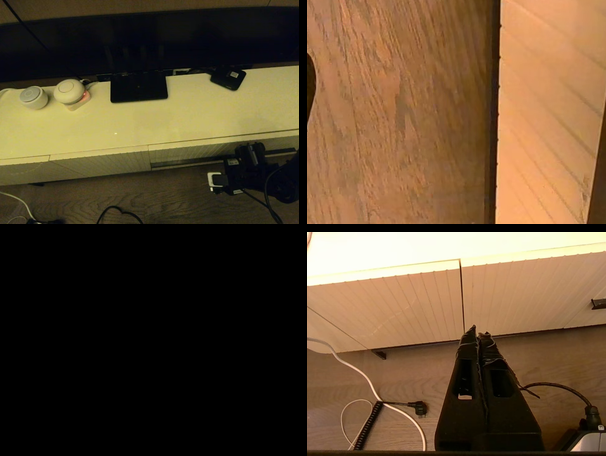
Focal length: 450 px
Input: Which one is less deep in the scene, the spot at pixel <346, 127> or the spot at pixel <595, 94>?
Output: the spot at pixel <595, 94>
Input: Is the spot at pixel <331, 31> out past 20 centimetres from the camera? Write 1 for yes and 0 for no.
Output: 1
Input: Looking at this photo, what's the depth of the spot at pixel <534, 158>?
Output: about 25.3 centimetres
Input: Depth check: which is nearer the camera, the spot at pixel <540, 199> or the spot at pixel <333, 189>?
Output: the spot at pixel <540, 199>
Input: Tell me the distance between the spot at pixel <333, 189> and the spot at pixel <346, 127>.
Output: about 6.8 centimetres
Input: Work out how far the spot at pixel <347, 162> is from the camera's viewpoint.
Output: about 41.6 centimetres
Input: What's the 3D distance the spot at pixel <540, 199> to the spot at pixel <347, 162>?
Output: about 21.6 centimetres
